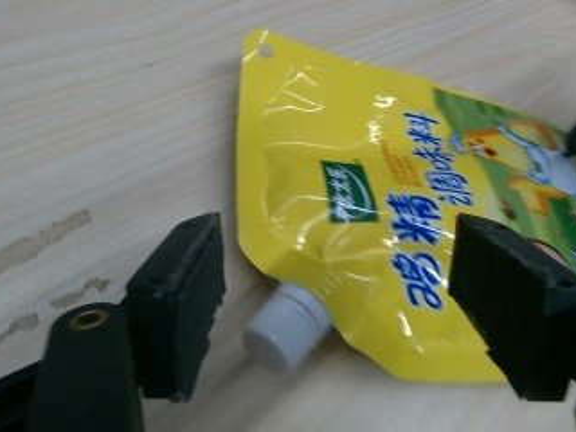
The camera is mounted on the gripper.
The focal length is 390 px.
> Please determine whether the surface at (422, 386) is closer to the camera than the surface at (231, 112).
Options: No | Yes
Yes
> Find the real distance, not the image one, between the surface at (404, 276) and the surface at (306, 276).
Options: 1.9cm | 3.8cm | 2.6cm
3.8cm
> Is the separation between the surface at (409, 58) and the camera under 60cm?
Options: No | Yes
Yes
